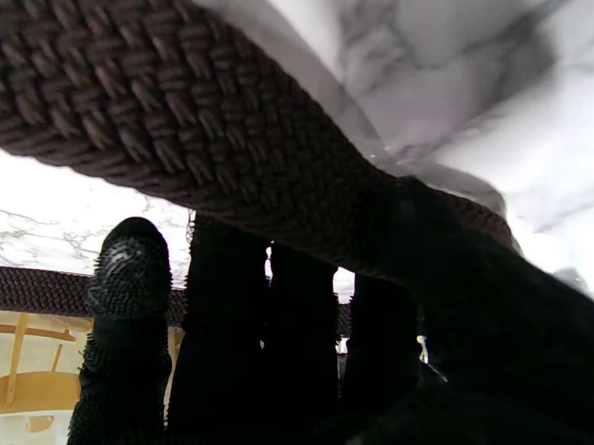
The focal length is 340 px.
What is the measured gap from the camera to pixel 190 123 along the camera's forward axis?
64 millimetres

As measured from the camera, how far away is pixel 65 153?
59mm

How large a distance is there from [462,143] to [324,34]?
0.059 m

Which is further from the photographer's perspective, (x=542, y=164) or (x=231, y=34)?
(x=542, y=164)

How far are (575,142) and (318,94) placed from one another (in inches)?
3.23

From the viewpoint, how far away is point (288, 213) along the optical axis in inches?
3.14

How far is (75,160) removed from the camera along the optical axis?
0.197 feet

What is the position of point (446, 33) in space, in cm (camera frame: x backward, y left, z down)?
(-7.4, -3.2, -4.1)

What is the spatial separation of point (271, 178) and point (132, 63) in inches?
1.35

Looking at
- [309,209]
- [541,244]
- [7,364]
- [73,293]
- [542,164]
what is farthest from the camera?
[7,364]

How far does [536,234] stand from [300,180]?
0.493 ft

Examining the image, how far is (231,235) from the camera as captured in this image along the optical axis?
0.096 metres

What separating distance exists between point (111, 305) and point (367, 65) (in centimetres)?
8.8

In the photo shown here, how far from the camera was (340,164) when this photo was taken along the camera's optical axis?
0.285ft

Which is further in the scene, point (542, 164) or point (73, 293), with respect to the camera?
point (73, 293)

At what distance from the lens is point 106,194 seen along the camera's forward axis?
5.53 inches

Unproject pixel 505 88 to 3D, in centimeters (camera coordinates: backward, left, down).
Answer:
(-8.8, -5.3, -3.4)

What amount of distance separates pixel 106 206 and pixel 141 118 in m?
0.107

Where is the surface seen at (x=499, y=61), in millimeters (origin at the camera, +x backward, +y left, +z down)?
(-81, -47, -38)

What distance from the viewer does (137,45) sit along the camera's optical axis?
5.9 cm

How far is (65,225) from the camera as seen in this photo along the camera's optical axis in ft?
0.561

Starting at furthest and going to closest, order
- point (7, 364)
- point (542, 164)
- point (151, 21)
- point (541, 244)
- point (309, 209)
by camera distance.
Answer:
1. point (7, 364)
2. point (541, 244)
3. point (542, 164)
4. point (309, 209)
5. point (151, 21)

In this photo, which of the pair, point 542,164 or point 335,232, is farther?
point 542,164
